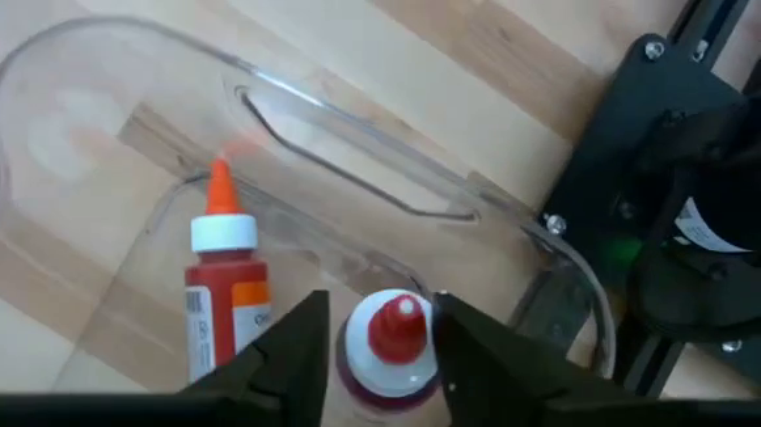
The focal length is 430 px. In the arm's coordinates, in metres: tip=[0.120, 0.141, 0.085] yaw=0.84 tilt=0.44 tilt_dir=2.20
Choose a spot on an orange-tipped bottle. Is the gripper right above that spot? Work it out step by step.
Orange-tipped bottle: at (227, 273)
Spot straight below the gripper: (383, 308)
Gap right in the picture ≈ -0.051 m
Gap up in the picture ≈ 0.007 m
Picture right, in the arm's axes = (cos(yaw), sin(yaw)) = (cos(0.84), sin(0.84)) = (0.667, 0.745)
Picture up, in the arm's axes = (-sin(yaw), cos(yaw)) = (-0.745, 0.667)
Move = gap right × picture right + gap up × picture up = -0.051 × (0.667, 0.745) + 0.007 × (-0.745, 0.667) = (-0.039, -0.033) m
New position = tip + move = (0.120, 0.141) + (-0.039, -0.033) = (0.081, 0.108) m
Length of the move = √((-0.039)² + (-0.033)²) = 0.051 m
Lined up (within 0.02 m)? 0.051 ≥ 0.02, so no
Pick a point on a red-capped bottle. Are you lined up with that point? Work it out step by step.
Red-capped bottle: at (384, 351)
Spot straight below the gripper: (383, 308)
Gap right in the picture ≈ 0.000 m
Gap up in the picture ≈ -0.011 m
Picture right, in the arm's axes = (cos(yaw), sin(yaw)) = (cos(0.84), sin(0.84)) = (0.667, 0.745)
Picture up, in the arm's axes = (-sin(yaw), cos(yaw)) = (-0.745, 0.667)
Move = gap right × picture right + gap up × picture up = 0.000 × (0.667, 0.745) + (-0.011) × (-0.745, 0.667) = (0.008, -0.007) m
New position = tip + move = (0.120, 0.141) + (0.008, -0.007) = (0.128, 0.134) m
Length of the move = √(0.008² + (-0.007)²) = 0.011 m
Lined up (within 0.02 m)? 0.011 < 0.02, so yes
